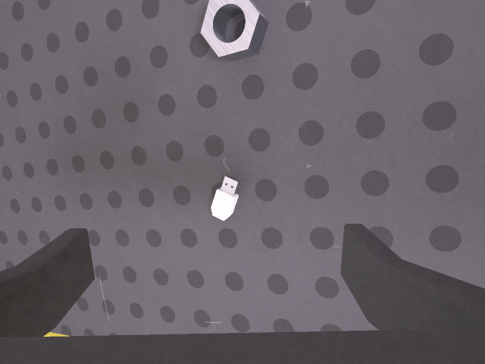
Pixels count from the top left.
How far must the end effector move forward until its tips are level with the nut? Roughly is fine. Answer: 128 millimeters
Wrist camera view: which way, up or down, to aim the gripper at the nut? Answer: Up
What's the sideways correction so the jaws line up with the surface at [115, 258]? Roughly is fine. Answer: Left 118 millimeters
How much approach distance remains between the fingertips and the USB stick? Roughly is fine. Answer: 117 millimeters
how far r the fingers from the surface at [484, 59]
Roughly is fine. Answer: 185 millimeters
Estimate how much forward motion is left before the fingertips come level with the surface at [115, 258]. Roughly is fine. Answer: 173 millimeters
Give the horizontal offset in the image from the fingertips to the surface at [25, 50]. Roughly is fine. Answer: Left 207 millimeters
In the camera on the hand, the surface at [25, 50] is how much up or down from the gripper center line? Roughly is fine. Answer: Up 107 millimeters
